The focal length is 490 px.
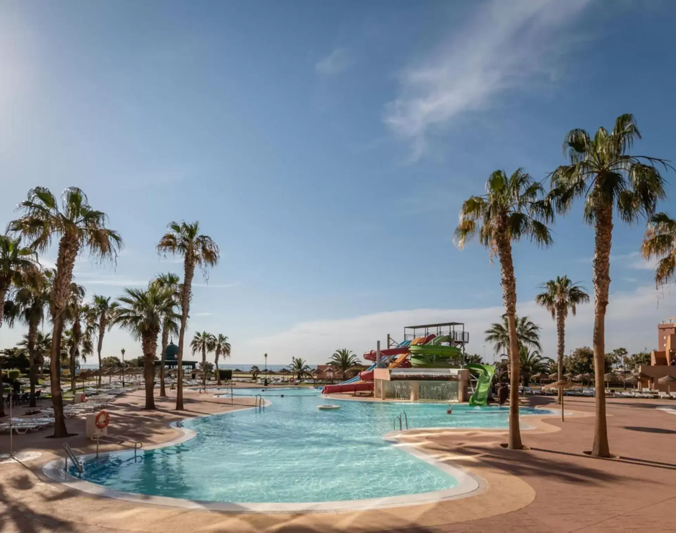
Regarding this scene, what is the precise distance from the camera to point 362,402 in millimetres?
38500

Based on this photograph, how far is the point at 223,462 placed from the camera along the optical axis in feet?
54.7

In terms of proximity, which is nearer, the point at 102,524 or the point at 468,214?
the point at 102,524

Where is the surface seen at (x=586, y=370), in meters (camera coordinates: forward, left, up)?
(77.06, -39.32, -16.39)

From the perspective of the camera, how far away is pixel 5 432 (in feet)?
66.6

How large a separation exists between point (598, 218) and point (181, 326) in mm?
23061

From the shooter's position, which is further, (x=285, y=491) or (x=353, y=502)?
(x=285, y=491)

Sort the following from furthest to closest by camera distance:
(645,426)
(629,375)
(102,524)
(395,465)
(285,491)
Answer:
1. (629,375)
2. (645,426)
3. (395,465)
4. (285,491)
5. (102,524)

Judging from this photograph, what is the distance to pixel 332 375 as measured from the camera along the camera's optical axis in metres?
67.0

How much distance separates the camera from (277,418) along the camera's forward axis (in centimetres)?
2880

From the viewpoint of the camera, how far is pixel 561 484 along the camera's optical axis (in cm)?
1169

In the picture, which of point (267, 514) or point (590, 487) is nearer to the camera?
point (267, 514)

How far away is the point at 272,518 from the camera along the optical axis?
939 centimetres

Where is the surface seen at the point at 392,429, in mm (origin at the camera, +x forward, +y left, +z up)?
(24312, -2699, -8142)

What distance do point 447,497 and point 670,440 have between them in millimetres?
13065

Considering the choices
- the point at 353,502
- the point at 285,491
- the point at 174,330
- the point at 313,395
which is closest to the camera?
the point at 353,502

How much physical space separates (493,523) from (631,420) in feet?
66.8

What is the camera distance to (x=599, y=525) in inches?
348

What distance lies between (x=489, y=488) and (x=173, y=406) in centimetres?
2539

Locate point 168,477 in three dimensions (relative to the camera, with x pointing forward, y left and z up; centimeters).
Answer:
(1432, 499, -621)

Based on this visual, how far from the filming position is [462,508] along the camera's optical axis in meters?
9.92

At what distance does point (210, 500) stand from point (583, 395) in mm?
40896

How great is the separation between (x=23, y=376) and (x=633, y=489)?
180ft
